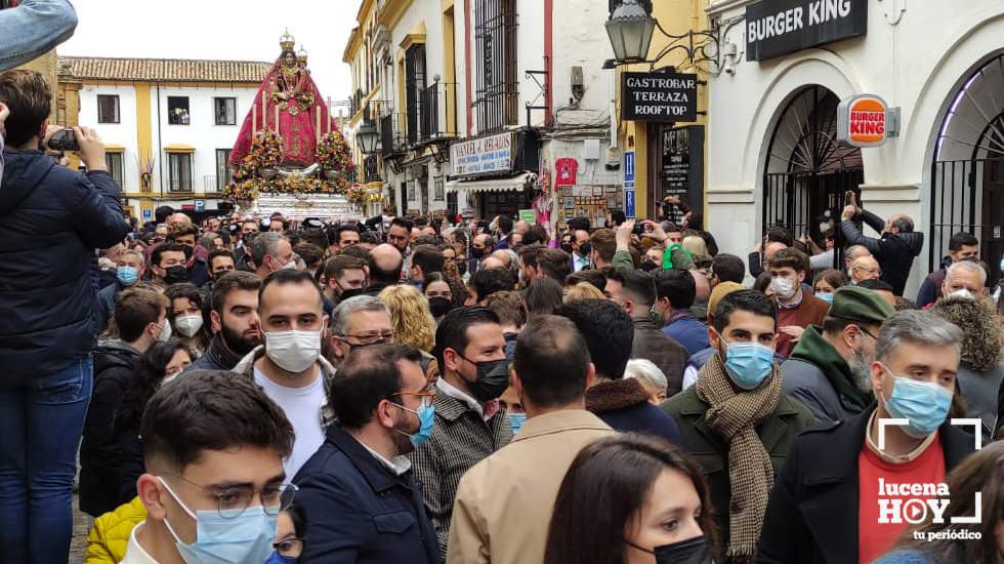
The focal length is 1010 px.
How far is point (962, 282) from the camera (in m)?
6.418
